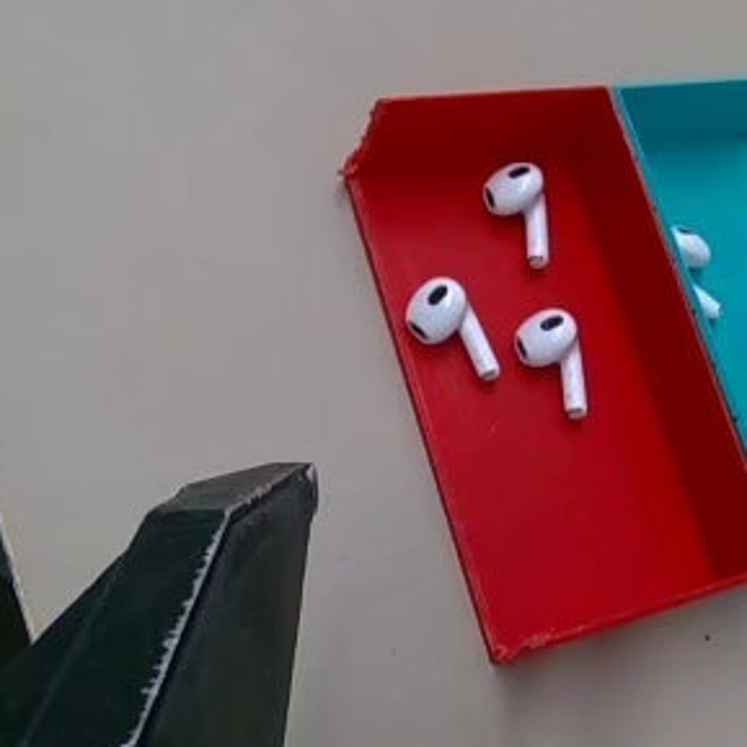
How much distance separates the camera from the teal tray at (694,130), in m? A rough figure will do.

0.34 m

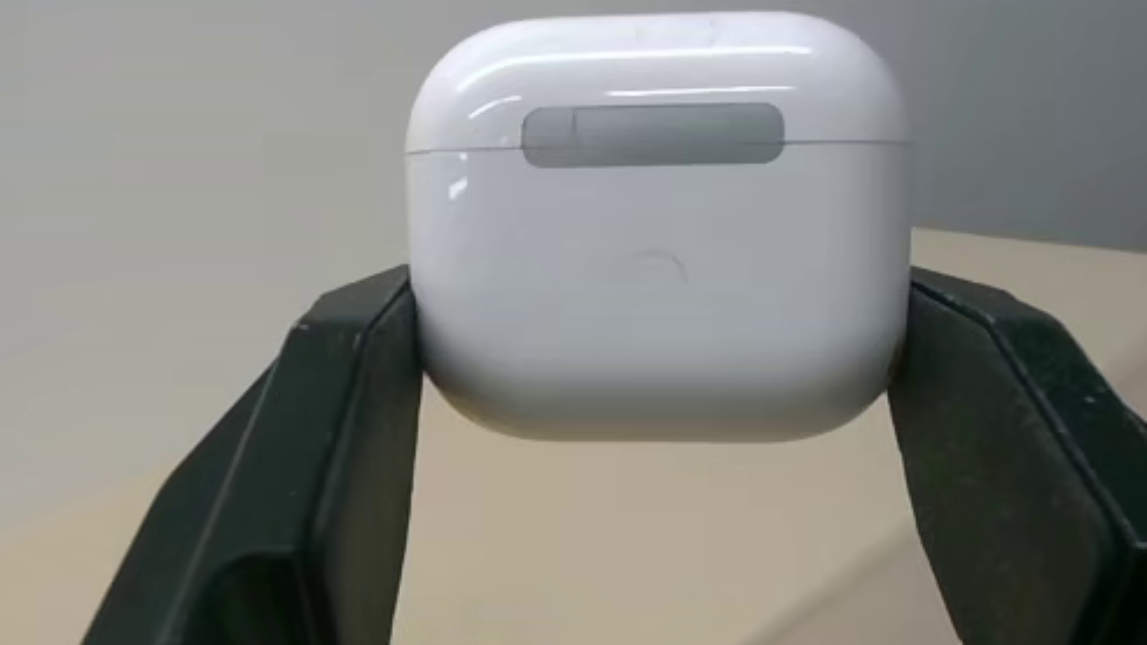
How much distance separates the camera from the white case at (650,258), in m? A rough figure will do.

0.09 m

